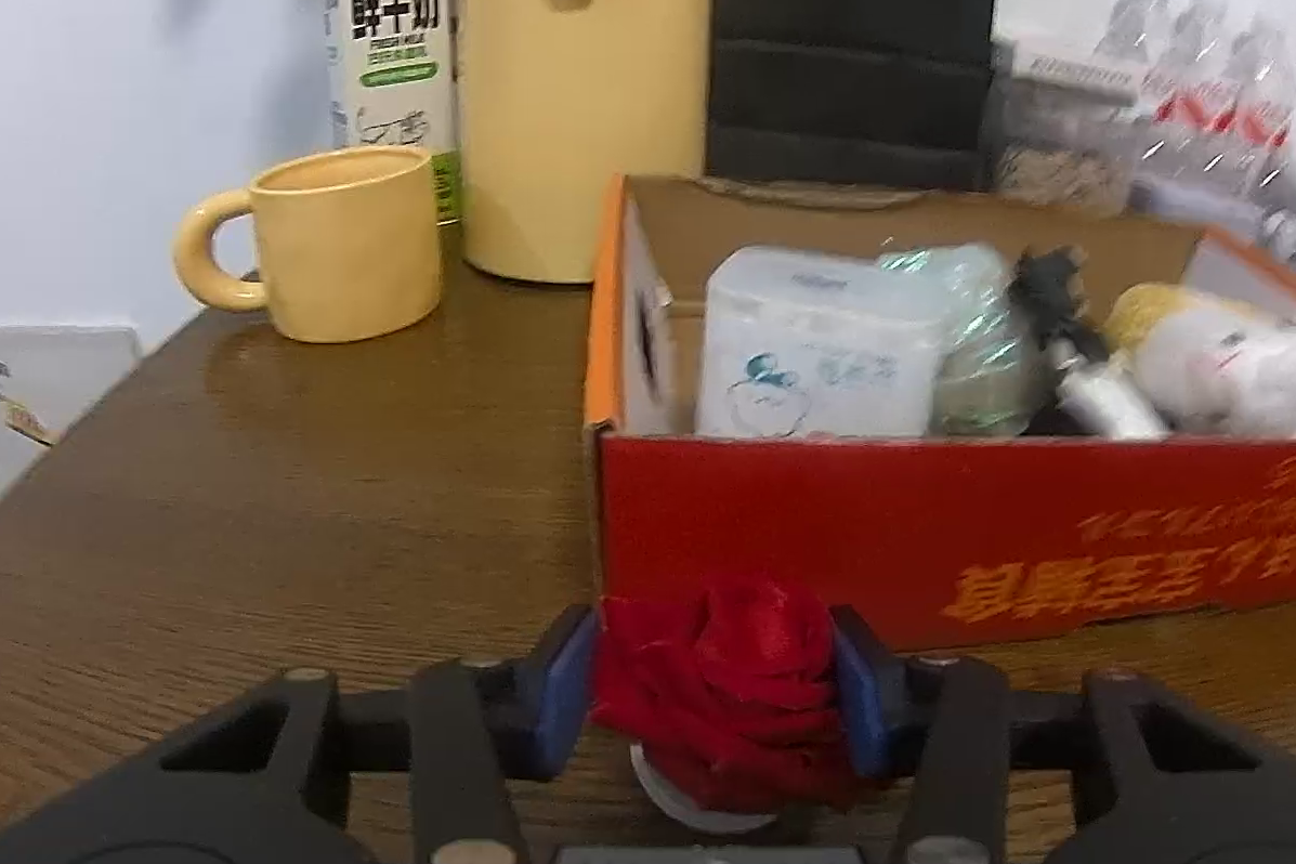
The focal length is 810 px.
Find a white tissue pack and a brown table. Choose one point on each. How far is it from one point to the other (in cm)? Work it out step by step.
White tissue pack: pixel (816, 363), depth ≈ 20.3 cm
Brown table: pixel (232, 482), depth ≈ 25.9 cm
Difference in the image plane ≈ 20.6 cm
Depth difference = 25.9 − 20.3 = 5.6 cm
Distance = √(difference in the image plane² + depth difference²) = √(20.6² + 5.6²) = 21.3 cm
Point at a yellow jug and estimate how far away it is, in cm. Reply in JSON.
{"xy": [584, 27], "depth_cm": 35.2}
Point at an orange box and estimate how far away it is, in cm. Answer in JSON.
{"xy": [990, 558], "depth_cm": 18.8}
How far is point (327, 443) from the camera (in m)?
0.28
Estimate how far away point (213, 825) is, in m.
0.06
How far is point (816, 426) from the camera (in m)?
0.21
